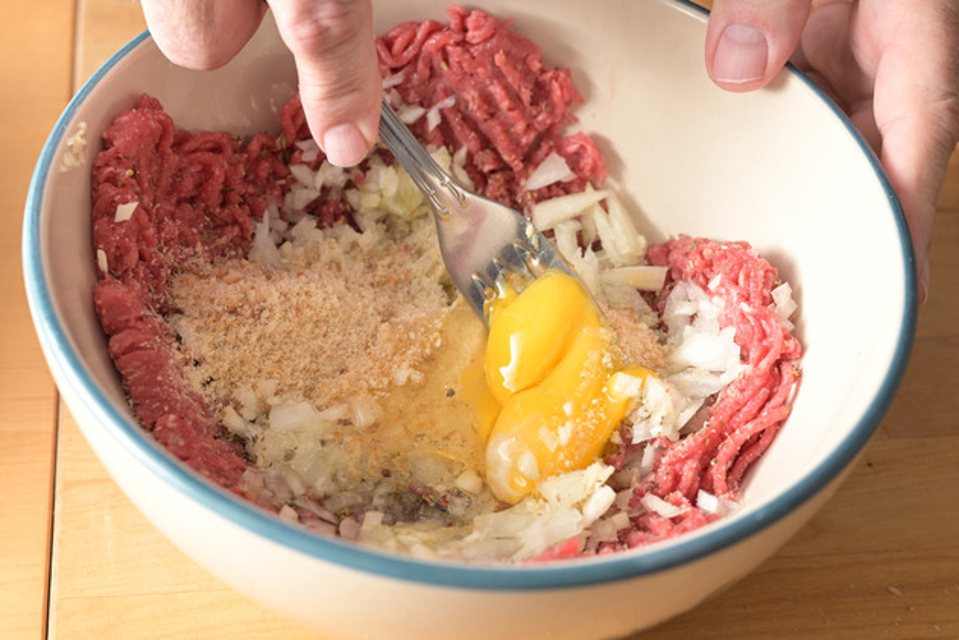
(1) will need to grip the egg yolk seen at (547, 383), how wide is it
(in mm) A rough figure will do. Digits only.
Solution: 39
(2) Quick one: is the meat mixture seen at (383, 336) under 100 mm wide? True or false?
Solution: False.
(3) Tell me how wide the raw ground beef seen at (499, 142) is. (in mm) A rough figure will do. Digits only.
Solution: 171
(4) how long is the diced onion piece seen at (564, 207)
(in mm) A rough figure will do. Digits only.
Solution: 21
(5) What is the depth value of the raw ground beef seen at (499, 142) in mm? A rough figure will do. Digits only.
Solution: 409
